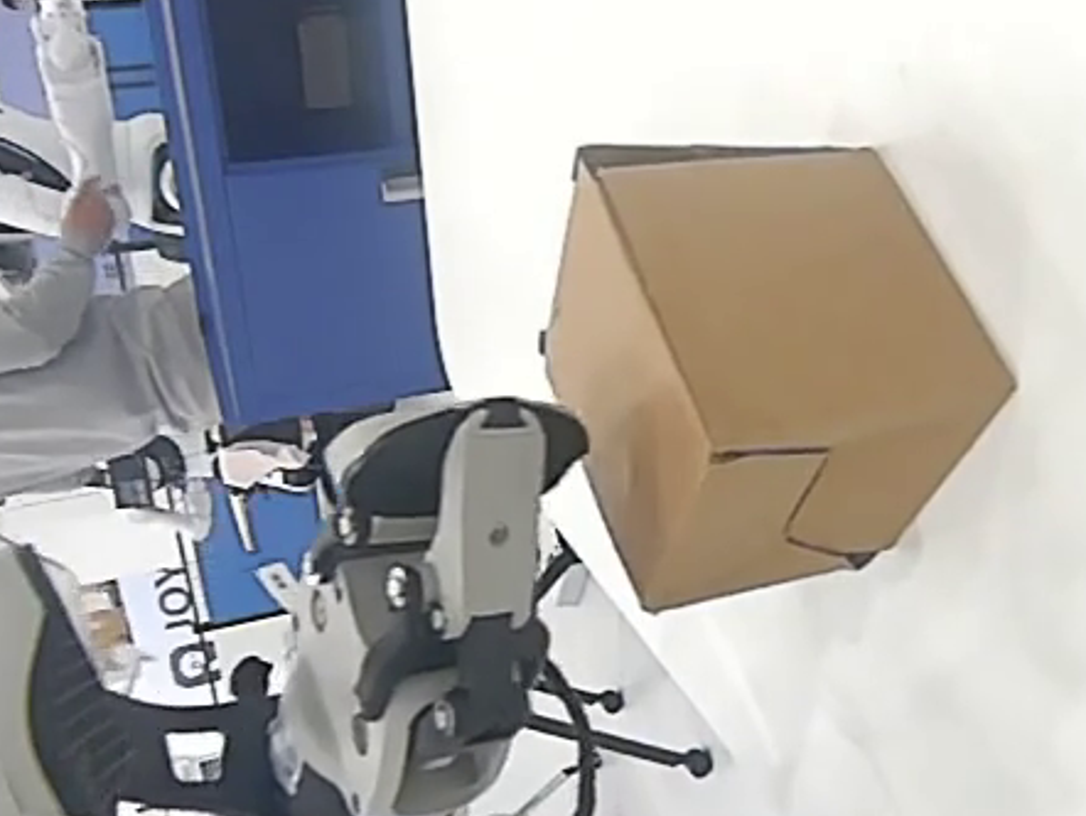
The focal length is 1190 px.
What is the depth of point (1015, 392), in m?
0.279
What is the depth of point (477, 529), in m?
0.272
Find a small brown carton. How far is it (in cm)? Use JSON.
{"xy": [770, 369], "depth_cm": 26.7}
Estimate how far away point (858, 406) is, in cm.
26.8
